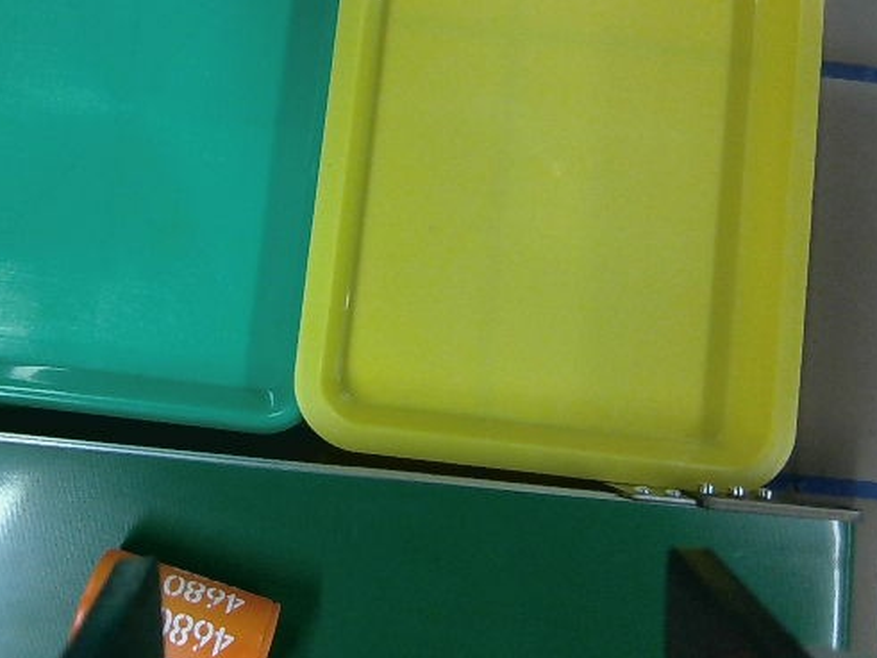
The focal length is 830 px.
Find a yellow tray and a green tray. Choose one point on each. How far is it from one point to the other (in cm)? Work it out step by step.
Yellow tray: pixel (559, 267), depth ~ 46.1 cm
Green tray: pixel (83, 227), depth ~ 45.7 cm
Difference in the image plane ~ 26.4 cm
Depth difference = 46.1 - 45.7 = 0.4 cm
Straight-line distance = sqrt(difference in the image plane**2 + depth difference**2) = sqrt(26.4**2 + 0.4**2) = 26.4 cm
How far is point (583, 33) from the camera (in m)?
0.473
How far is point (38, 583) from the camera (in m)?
0.377
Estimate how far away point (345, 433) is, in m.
0.422
